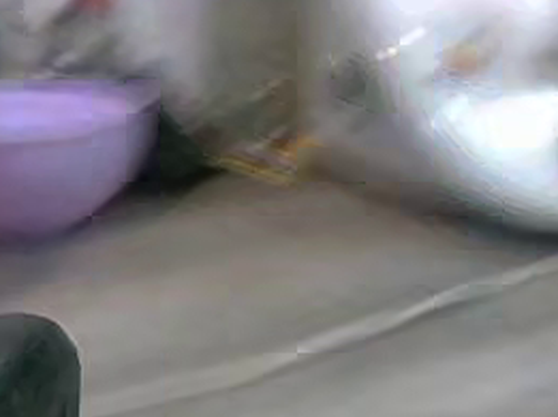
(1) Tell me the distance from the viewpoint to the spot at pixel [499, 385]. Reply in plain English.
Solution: Maybe 30.7 centimetres.
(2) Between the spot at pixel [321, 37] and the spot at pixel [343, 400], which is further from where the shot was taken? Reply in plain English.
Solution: The spot at pixel [321, 37] is deeper.
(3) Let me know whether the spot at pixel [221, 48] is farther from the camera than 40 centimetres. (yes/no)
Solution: yes
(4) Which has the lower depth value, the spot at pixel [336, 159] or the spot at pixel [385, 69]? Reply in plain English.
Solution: The closer one is the spot at pixel [385, 69].
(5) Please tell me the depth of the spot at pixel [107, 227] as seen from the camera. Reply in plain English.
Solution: 46.8 centimetres or so.
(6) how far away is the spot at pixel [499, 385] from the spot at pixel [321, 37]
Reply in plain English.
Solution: Best guess: 25.0 centimetres.
